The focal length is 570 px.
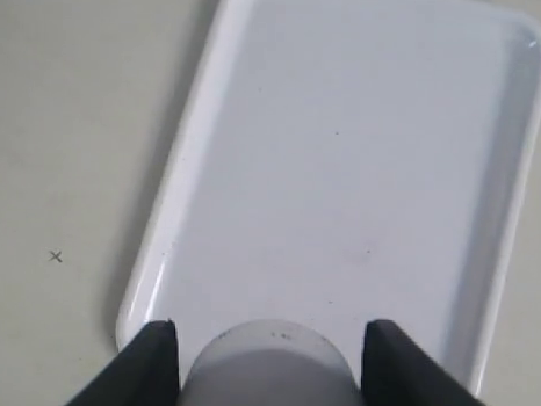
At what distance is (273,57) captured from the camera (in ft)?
1.113

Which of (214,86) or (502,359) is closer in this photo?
(502,359)

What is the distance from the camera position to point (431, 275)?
0.312m

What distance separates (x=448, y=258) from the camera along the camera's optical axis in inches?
12.30

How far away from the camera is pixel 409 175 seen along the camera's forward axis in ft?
1.057

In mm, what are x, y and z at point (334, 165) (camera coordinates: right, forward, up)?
(37, 326, 21)

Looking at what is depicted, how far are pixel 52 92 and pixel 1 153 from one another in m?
0.047

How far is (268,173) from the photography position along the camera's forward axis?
32.7cm

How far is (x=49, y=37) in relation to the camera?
351mm

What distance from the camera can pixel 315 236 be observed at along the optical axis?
32.0cm

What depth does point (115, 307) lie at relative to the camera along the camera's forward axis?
322 millimetres

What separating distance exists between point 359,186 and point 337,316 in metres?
0.073

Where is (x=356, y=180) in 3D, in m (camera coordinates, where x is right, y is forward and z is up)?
(0.049, 0.324, 0.013)

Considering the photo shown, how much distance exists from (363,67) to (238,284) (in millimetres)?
145

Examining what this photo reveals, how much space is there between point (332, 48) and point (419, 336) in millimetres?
171

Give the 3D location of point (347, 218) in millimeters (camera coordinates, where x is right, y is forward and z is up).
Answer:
(43, 320, -9)

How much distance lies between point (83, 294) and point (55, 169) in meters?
0.075

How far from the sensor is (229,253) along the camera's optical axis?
0.321 metres

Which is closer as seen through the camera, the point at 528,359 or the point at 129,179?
the point at 528,359

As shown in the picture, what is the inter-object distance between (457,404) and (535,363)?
254 millimetres

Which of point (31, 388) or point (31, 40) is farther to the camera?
point (31, 40)
